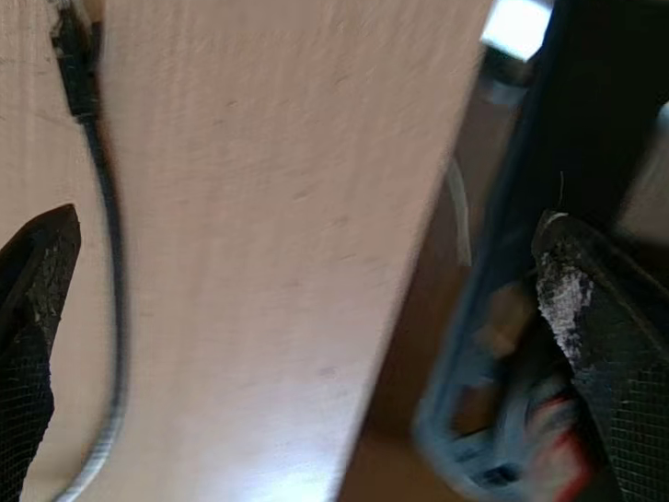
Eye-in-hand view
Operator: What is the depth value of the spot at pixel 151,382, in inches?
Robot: 9.5 in
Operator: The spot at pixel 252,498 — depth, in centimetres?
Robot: 26.7 cm
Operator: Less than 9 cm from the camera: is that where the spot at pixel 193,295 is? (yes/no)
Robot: no
